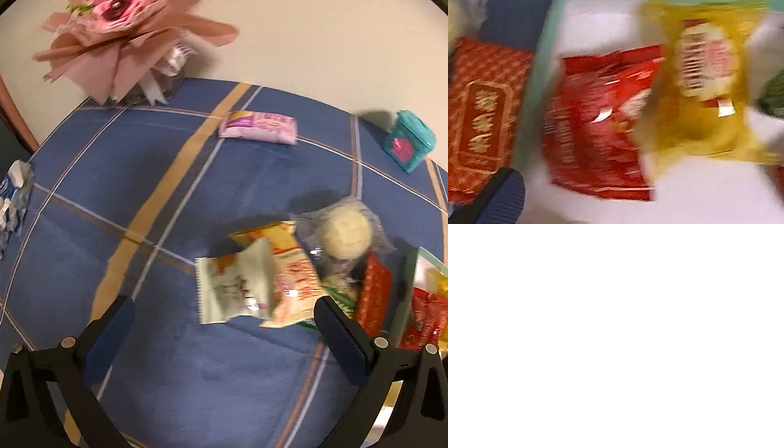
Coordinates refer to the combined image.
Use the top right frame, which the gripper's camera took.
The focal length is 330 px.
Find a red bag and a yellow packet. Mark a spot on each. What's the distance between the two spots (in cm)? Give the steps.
Red bag: at (599, 126), depth ≈ 15.6 cm
Yellow packet: at (705, 72), depth ≈ 16.1 cm
Difference in the image plane ≈ 5.8 cm
Depth difference = 16.1 - 15.6 = 0.5 cm
Total distance = √(difference in the image plane² + depth difference²) = √(5.8² + 0.5²) = 5.8 cm
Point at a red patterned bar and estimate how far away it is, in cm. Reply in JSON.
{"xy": [481, 120], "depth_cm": 19.5}
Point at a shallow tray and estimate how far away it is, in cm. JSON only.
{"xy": [545, 40], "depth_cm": 20.2}
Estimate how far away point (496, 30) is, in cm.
24.1
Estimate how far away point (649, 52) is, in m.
0.181
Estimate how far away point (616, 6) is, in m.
0.228
